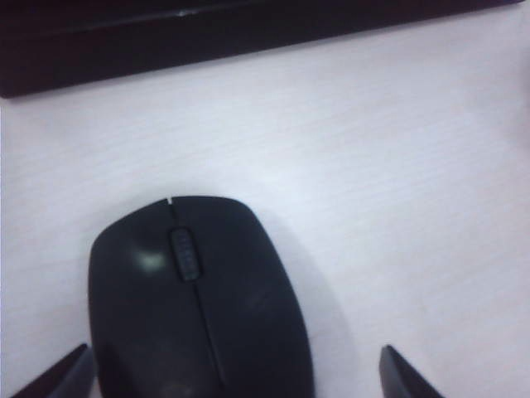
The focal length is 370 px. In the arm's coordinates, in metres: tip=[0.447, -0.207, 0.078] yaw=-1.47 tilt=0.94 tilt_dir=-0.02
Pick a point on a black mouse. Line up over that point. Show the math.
Black mouse: at (199, 303)
Spot straight below the gripper: (231, 352)
Offset right in the picture: about -0.010 m
Offset up in the picture: about 0.013 m
Picture right, in the arm's axes = (cos(yaw), sin(yaw)) = (cos(-1.47), sin(-1.47)) = (0.101, -0.995)
Picture up, in the arm's axes = (-sin(yaw), cos(yaw)) = (0.995, 0.101)
Move = offset right * picture right + offset up * picture up = -0.010 * (0.101, -0.995) + 0.013 * (0.995, 0.101) = (0.012, 0.011) m
Target = tip + move = (0.447, -0.207) + (0.012, 0.011) = (0.459, -0.196) m
Distance to move = sqrt(0.012^2 + 0.011^2) = 0.016 m
Already lined up (within 0.02 m)? 0.016 < 0.02, so yes
